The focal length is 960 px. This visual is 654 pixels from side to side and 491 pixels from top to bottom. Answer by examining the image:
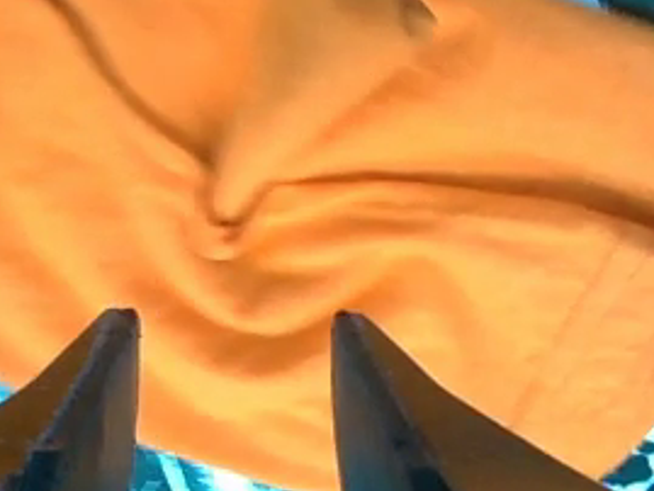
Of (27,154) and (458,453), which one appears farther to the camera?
(27,154)

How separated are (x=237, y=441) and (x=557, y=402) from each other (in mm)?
88

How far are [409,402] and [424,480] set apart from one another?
0.071ft

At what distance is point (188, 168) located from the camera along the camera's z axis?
0.683 ft

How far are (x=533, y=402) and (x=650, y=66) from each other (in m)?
0.098

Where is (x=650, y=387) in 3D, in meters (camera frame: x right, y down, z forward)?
(0.085, 0.037, 0.260)

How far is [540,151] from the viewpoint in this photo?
21.4 centimetres

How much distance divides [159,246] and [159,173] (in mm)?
20

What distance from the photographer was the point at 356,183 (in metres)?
0.216

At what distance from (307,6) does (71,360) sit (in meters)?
0.101

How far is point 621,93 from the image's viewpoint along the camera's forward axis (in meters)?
0.208

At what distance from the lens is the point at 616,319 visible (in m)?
0.241

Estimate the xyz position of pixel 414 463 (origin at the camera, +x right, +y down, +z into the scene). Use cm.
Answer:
(0.8, 2.0, 9.0)

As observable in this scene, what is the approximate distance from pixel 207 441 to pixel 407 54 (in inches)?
5.09

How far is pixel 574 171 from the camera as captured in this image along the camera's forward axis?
0.713ft

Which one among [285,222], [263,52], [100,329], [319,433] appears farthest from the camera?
[319,433]

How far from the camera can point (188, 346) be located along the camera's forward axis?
241 mm

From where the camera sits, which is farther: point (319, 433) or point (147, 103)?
point (319, 433)

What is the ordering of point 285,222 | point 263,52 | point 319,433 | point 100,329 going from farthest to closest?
point 319,433 → point 285,222 → point 263,52 → point 100,329

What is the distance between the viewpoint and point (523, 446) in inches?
3.77

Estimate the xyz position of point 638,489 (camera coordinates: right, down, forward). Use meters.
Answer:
(0.095, 0.075, 0.303)

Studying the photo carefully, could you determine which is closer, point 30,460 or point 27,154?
point 30,460

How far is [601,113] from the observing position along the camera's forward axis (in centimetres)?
21.0
